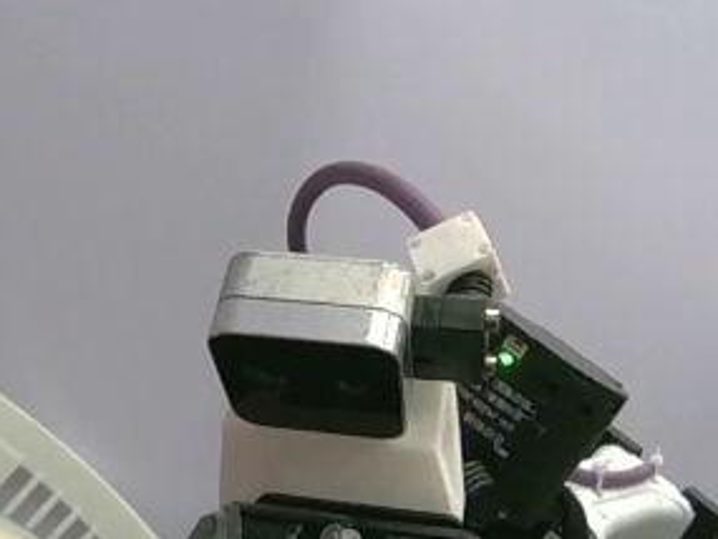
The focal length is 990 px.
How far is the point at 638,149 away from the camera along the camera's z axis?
2.752 ft

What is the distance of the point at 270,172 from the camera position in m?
0.837

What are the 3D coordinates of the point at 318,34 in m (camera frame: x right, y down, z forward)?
(-0.034, -0.194, 0.847)

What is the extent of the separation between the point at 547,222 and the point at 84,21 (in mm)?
423

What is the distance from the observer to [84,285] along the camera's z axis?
0.827 meters

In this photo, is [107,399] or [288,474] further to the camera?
[107,399]

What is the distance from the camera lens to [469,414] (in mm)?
281

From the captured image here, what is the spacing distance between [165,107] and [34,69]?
0.115 meters

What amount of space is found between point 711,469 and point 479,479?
1.971 feet

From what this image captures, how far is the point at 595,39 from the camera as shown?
33.39 inches

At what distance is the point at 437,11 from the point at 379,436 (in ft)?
2.207

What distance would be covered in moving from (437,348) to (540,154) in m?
0.647

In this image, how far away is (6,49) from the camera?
0.844 metres

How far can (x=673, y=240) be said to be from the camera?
2.730ft

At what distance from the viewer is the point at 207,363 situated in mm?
823

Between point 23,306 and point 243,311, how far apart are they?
2.201ft

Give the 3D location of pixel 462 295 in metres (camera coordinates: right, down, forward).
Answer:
(0.023, 0.006, 0.225)

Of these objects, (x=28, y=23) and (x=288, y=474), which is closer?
(x=288, y=474)

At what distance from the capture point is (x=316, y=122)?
2.758 ft

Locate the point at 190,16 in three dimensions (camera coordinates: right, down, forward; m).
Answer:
(-0.142, -0.209, 0.848)
